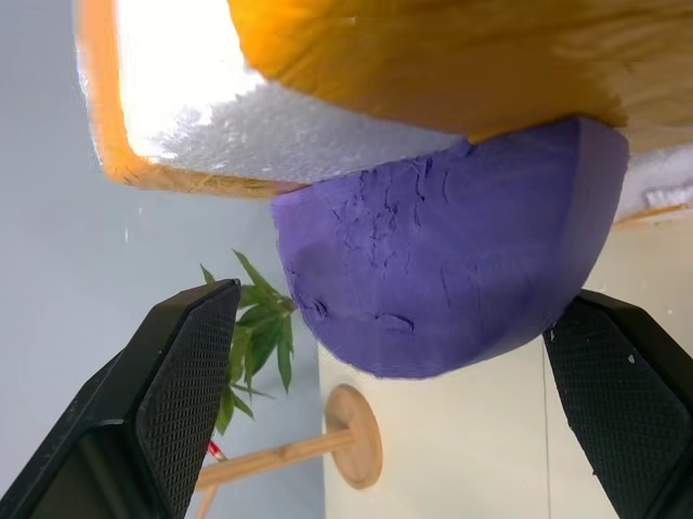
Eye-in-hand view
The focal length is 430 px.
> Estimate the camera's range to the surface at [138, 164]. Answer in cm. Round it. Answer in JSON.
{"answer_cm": 8}
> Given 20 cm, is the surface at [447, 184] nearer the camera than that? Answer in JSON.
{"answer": true}
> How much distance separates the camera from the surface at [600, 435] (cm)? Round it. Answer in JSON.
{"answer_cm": 8}
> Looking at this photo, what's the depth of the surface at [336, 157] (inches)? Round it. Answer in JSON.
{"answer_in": 3}
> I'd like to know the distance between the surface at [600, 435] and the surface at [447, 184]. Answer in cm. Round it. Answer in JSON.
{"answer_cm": 5}
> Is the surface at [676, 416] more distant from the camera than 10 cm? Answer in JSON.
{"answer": false}
